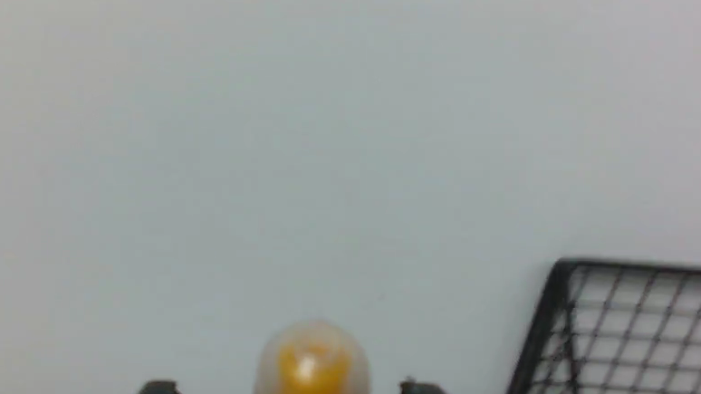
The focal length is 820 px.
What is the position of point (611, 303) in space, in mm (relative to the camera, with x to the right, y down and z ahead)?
(107, 45, 349)

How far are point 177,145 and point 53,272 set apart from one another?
7.5 cm

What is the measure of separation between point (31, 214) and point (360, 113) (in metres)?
0.129

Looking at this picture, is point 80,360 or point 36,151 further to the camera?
point 80,360

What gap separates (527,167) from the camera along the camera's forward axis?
31.4 centimetres

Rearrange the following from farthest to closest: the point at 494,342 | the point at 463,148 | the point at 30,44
the point at 494,342, the point at 463,148, the point at 30,44

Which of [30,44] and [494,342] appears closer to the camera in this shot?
[30,44]

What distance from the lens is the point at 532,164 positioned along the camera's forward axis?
1.031ft

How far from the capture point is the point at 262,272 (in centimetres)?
32.4

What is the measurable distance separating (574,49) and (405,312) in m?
0.122

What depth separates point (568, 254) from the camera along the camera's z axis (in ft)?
1.099

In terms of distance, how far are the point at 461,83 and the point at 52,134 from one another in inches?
5.76

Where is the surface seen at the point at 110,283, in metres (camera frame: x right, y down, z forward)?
(-0.096, 0.035, 0.318)

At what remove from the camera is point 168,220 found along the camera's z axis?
30.8cm

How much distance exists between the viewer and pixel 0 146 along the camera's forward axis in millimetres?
286

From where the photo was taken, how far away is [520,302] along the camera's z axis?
1.126ft

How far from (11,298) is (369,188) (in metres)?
0.149

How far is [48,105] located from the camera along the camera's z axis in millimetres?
281

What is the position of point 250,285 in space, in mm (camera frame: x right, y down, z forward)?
(-40, 36, 326)

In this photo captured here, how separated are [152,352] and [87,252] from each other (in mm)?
55

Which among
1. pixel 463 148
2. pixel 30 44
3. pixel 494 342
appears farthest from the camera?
pixel 494 342

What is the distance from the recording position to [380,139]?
11.89 inches
